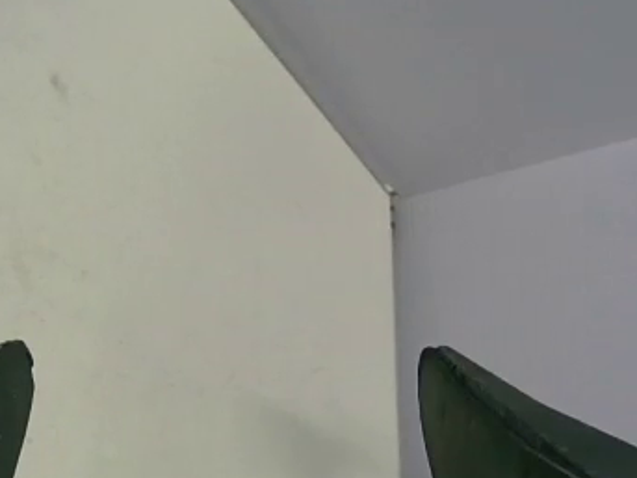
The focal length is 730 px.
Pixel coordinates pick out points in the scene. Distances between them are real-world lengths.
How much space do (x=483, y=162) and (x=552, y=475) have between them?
1.034m

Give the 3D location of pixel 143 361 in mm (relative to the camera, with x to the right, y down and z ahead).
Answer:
(-124, 87, 505)

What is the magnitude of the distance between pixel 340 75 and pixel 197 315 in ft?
1.496

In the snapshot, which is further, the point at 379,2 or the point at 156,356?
the point at 379,2

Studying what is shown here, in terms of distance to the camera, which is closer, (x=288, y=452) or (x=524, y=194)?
(x=288, y=452)

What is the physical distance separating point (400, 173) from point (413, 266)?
0.141 metres

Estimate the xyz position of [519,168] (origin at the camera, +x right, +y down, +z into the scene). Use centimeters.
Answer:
(28.9, -10.1, 109.6)

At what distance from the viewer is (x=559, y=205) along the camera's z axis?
1057 mm

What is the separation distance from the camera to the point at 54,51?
1.619 feet

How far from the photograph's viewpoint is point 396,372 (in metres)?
0.997

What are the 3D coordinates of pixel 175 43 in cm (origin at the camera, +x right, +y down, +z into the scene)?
(-12.5, -16.9, 63.6)

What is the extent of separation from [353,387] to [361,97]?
38.1 centimetres

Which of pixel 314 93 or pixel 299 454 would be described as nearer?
pixel 299 454

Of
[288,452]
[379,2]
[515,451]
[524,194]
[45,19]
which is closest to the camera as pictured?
[515,451]

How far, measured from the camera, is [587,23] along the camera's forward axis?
84.5 centimetres

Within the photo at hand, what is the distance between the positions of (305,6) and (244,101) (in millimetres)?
171

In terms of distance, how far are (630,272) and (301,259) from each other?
46.2 cm

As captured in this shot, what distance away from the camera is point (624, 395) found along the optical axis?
0.901 m

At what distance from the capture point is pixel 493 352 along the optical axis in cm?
100.2

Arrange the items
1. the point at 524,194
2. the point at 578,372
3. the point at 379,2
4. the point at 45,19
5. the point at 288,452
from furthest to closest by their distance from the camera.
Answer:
1. the point at 524,194
2. the point at 578,372
3. the point at 379,2
4. the point at 288,452
5. the point at 45,19

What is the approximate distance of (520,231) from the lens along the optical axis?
41.98 inches

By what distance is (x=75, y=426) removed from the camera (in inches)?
17.11

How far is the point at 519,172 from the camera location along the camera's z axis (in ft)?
3.636
